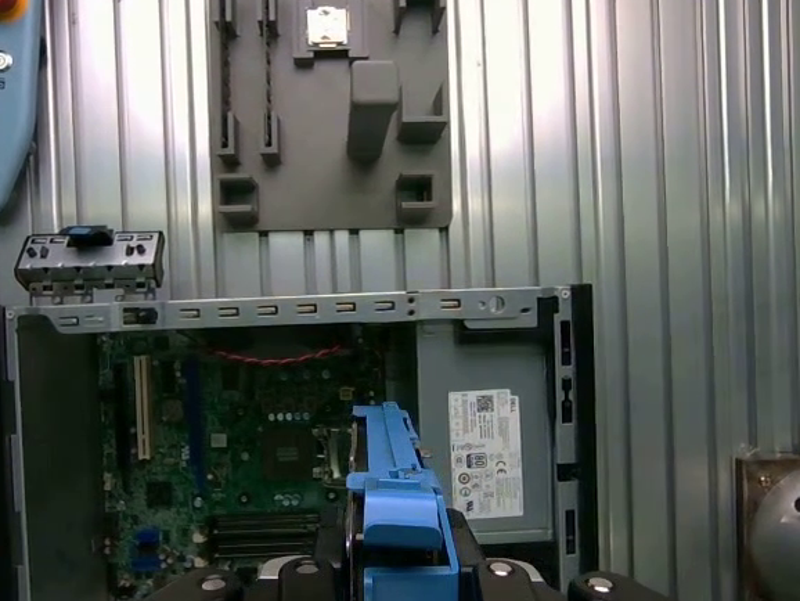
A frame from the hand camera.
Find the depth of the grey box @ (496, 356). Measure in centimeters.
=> 32.6 cm
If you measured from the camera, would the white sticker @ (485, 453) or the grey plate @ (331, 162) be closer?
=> the white sticker
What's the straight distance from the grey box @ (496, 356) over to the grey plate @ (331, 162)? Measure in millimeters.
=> 238 mm
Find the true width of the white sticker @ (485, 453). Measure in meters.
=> 0.042 m
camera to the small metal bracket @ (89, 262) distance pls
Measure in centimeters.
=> 34.3 cm
